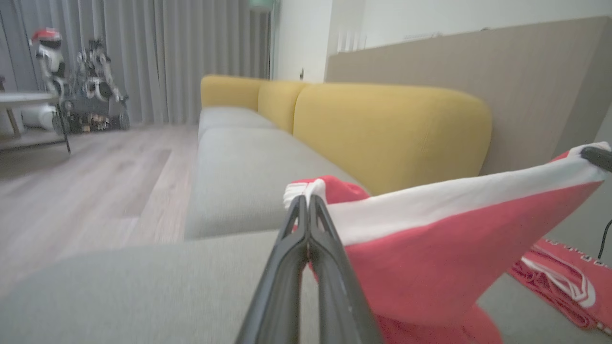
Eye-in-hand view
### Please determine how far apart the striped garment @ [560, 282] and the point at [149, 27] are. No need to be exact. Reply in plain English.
It comes to 157 in.

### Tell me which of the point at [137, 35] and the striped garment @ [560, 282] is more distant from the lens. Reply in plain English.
It would be the point at [137, 35].

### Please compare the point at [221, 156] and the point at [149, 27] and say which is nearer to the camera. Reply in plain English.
That's the point at [221, 156].

